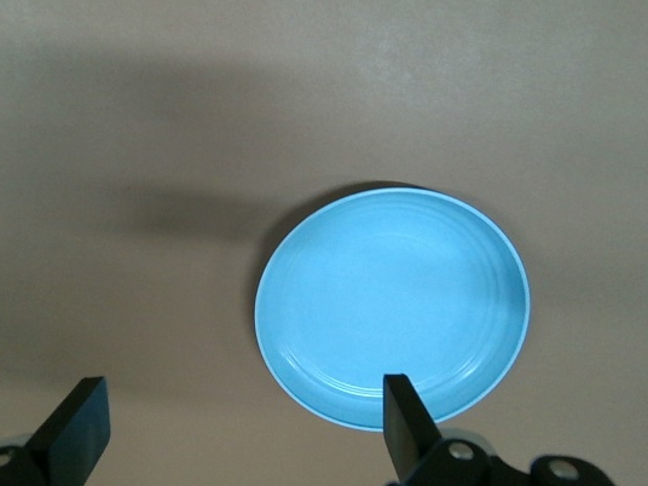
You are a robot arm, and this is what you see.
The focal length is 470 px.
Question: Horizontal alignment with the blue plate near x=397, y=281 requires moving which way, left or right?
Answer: Right.

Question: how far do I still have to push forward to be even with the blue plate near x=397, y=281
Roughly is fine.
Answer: Roughly 18 cm.

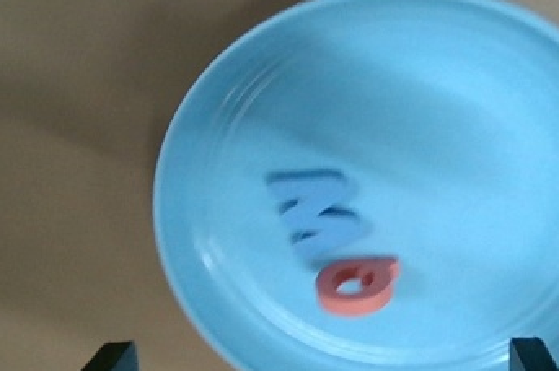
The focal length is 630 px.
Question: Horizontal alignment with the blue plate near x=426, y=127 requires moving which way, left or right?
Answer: Right.

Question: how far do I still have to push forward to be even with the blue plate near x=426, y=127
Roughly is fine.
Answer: Roughly 9 cm.

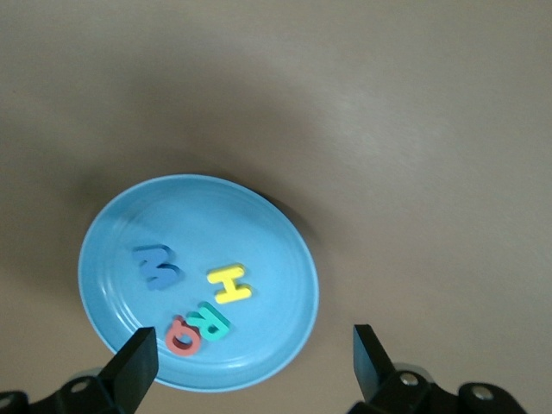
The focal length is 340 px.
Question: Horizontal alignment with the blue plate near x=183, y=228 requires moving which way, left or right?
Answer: Left.

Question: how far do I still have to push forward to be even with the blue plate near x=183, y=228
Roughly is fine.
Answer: Roughly 12 cm.

